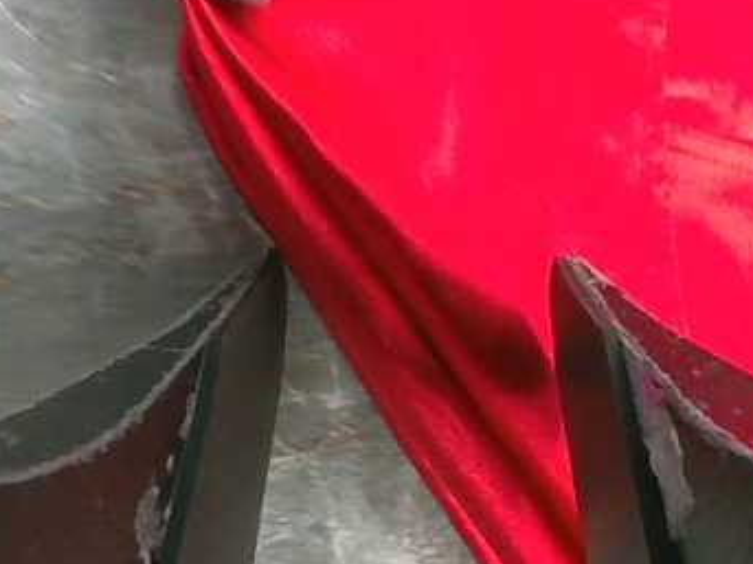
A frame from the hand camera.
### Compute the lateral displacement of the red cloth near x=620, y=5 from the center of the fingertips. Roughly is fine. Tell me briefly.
Approximately 5 centimeters to the right.

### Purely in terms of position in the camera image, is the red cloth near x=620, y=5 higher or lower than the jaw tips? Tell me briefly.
The red cloth near x=620, y=5 is higher in the camera image.

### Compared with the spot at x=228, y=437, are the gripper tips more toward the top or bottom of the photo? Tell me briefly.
The gripper tips are nearer the top of the photo than the spot at x=228, y=437.

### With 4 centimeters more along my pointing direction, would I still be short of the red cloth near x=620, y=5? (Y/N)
Y

